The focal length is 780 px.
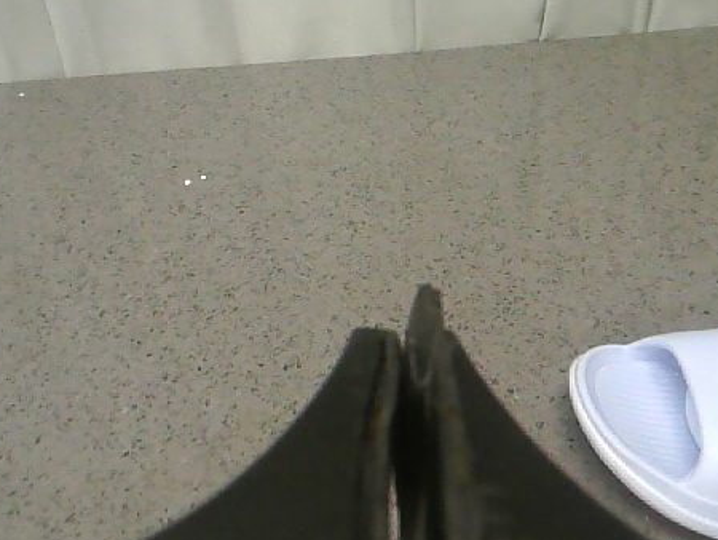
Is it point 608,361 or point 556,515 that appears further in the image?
point 608,361

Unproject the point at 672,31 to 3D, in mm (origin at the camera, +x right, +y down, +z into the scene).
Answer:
(294, -223, 706)

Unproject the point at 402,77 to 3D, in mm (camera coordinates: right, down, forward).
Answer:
(38, -169, 677)

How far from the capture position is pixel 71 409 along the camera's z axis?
43.3 cm

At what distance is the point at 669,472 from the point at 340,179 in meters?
0.31

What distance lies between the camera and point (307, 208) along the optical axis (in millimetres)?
547

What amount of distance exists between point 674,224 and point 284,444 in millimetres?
470

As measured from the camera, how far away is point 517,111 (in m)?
0.62

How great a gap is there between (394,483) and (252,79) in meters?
0.63

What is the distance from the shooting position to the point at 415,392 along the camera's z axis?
0.11m

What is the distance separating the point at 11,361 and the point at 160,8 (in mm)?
349

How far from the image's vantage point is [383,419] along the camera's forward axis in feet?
0.32

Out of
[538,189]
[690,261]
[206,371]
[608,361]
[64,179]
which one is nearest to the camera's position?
[608,361]

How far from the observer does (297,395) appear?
0.42 metres

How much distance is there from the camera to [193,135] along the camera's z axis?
0.63m

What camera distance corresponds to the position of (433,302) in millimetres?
127

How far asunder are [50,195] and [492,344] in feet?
1.13

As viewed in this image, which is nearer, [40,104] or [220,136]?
[220,136]

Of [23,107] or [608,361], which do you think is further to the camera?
[23,107]

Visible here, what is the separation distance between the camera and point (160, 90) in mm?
690

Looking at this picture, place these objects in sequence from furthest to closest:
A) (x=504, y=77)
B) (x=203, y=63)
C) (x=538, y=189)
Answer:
(x=203, y=63)
(x=504, y=77)
(x=538, y=189)

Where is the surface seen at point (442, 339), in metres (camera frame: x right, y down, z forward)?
(0.012, 0.010, 0.111)

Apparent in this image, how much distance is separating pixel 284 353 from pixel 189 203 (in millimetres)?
168
